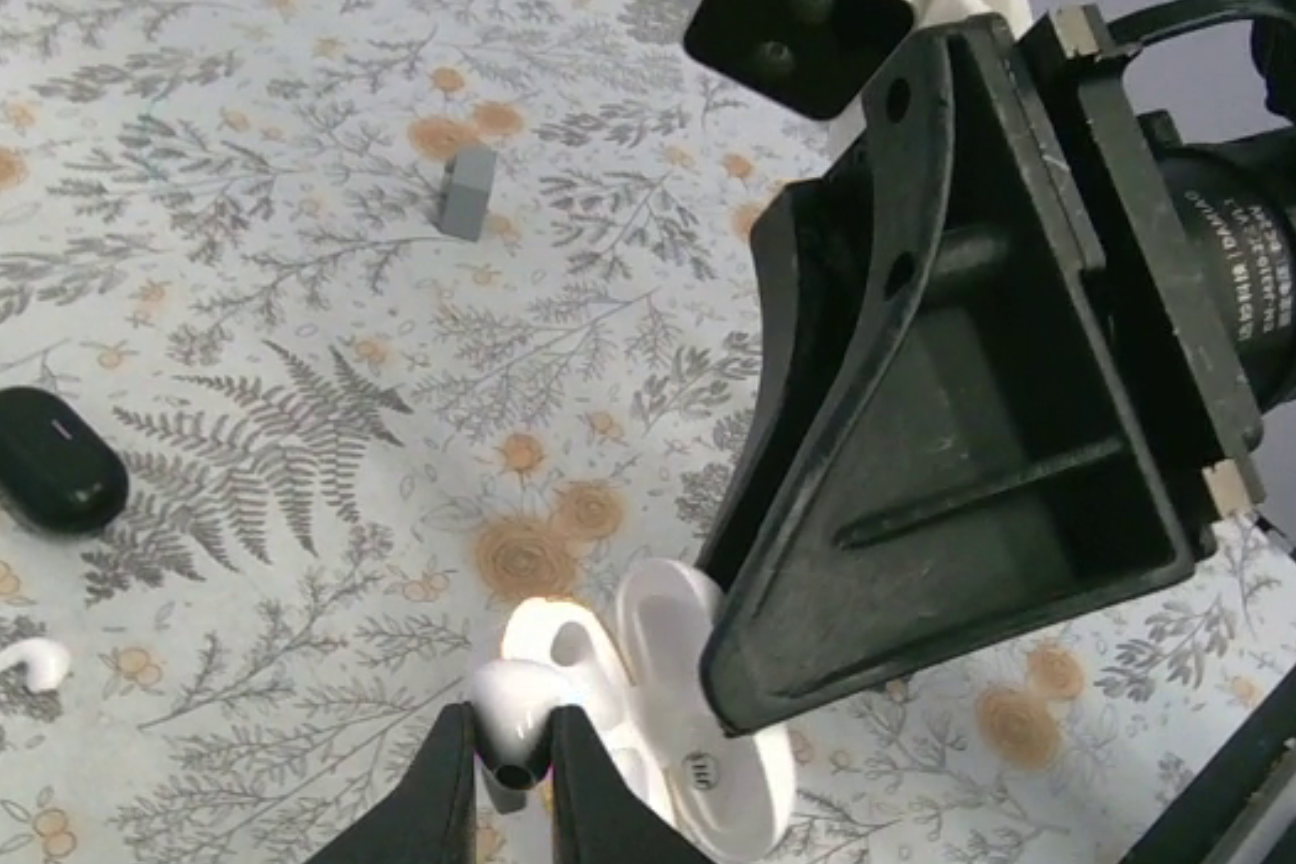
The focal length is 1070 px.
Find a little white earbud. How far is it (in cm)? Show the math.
Location: (522, 689)
Edges: (514, 660), (537, 783)
Apparent span = √((537 − 514)² + (783 − 660)²) = 125 px
Real span ≈ 1.7 cm
Distance = focal length × real span / apparent span = 1070 × 1.7 / 125 = 14.6 cm
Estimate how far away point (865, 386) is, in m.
0.173
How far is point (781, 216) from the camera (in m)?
0.225
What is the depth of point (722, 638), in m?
0.168
